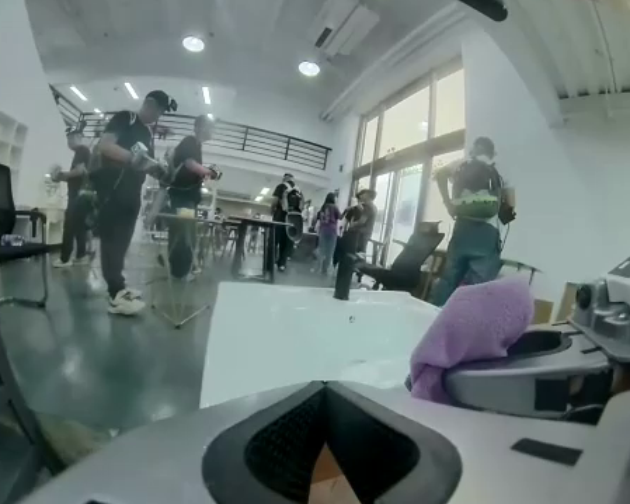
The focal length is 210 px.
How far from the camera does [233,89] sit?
175.02 inches

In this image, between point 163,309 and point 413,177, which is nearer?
point 163,309

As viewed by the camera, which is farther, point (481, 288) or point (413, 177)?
point (413, 177)

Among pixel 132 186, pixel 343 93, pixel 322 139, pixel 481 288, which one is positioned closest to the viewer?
pixel 481 288

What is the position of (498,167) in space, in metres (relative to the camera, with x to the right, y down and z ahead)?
(2.081, -1.025, 1.932)

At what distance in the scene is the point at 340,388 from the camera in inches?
3.48

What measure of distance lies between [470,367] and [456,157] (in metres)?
3.69

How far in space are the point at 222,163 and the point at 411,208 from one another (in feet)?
14.49

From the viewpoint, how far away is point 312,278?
10.361ft

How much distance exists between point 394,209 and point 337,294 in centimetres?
383.0

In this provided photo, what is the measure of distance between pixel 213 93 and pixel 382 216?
16.037 feet

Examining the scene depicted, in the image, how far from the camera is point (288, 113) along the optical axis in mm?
5108

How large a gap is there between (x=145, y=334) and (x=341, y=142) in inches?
227.37

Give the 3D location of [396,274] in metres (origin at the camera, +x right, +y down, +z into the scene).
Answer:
(0.781, 0.206, 1.952)

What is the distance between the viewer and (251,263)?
2890 mm

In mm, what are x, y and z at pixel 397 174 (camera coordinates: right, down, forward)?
(1608, -1541, 3959)

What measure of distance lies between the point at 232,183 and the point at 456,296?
5.59m

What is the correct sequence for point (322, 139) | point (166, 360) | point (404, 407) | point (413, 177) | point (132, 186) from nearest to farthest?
point (404, 407) < point (166, 360) < point (132, 186) < point (413, 177) < point (322, 139)

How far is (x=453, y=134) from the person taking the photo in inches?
107.76

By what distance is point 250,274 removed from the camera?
8.524ft

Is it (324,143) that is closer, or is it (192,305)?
(192,305)

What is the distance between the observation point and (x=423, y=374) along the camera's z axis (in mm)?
111

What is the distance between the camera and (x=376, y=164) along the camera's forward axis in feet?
14.71
